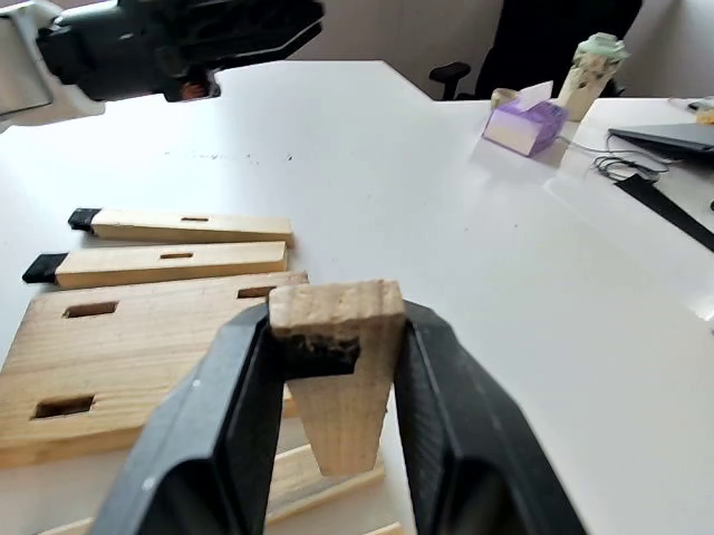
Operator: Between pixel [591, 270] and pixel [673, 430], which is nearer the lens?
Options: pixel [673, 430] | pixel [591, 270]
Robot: pixel [673, 430]
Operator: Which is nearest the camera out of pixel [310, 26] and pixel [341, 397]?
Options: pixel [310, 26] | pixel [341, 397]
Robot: pixel [341, 397]
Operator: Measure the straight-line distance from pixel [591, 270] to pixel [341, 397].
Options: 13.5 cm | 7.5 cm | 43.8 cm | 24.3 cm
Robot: 43.8 cm
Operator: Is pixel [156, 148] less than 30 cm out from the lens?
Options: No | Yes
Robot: No
